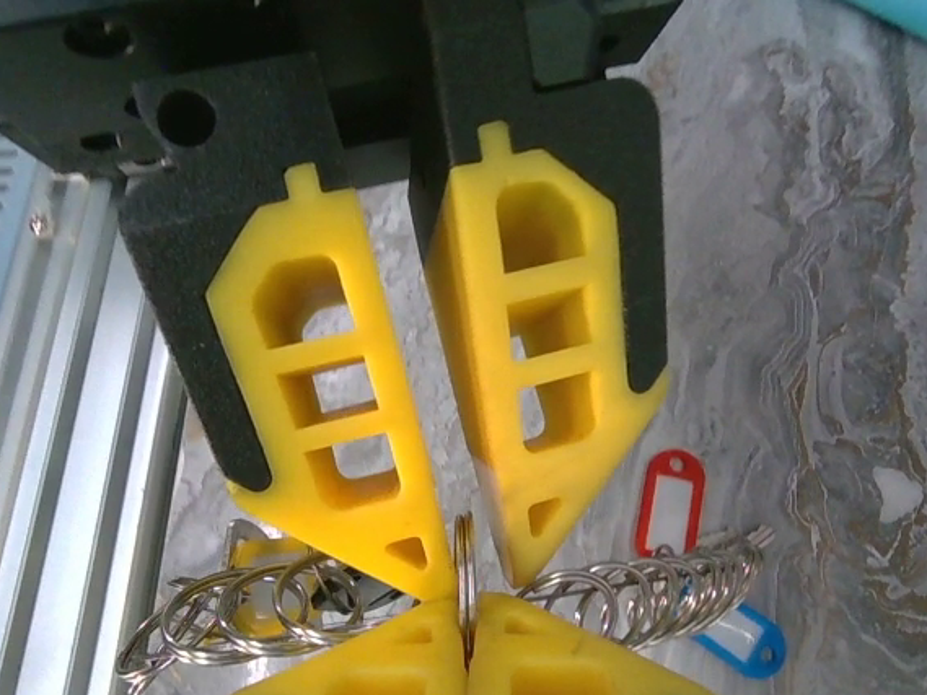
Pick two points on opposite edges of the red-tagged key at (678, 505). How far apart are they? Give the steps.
Real size ≈ 2.3 cm
Edge pixels: (642, 499), (700, 510)
Apparent size = √((700 − 642)² + (510 − 499)²) = 59 px
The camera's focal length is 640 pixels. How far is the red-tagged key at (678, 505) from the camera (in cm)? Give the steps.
Depth = focal length × real size ÷ apparent size = 640 × 2.3 ÷ 59 = 24.9 cm
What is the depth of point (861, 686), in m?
0.226
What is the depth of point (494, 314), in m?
0.080
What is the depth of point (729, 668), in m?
0.231
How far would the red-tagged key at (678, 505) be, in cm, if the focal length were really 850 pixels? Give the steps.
Depth = focal length × real size ÷ apparent size = 850 × 2.3 ÷ 59 = 33.1 cm
